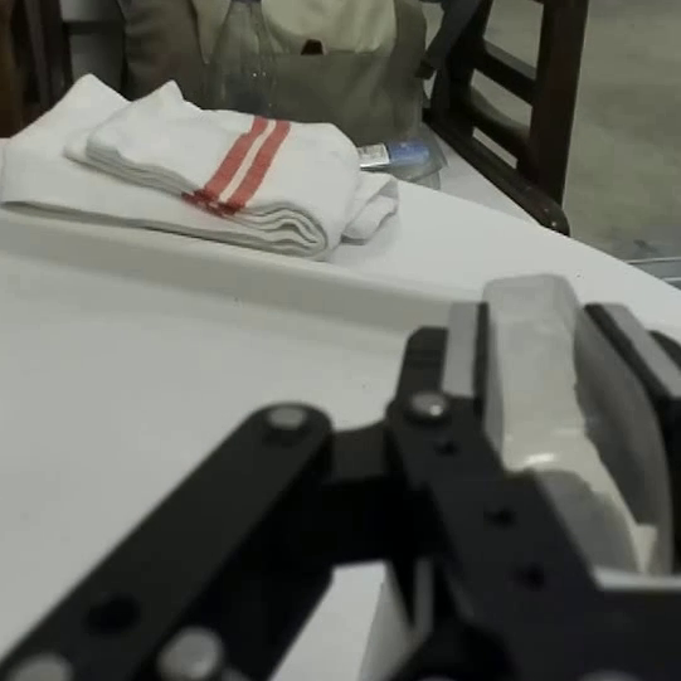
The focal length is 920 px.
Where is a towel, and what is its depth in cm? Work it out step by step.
Location: (219, 175)
Endpoints: (23, 131), (395, 198)
Size in the image = sqrt((395 - 23)^2 + (198 - 131)^2) = 378 px
Real size: about 22.1 cm
Depth = focal length * real size / size in the image = 920 * 22.1 / 378 = 53.8 cm
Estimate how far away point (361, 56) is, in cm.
91.1
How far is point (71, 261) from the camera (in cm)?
50.2
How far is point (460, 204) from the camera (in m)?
0.597
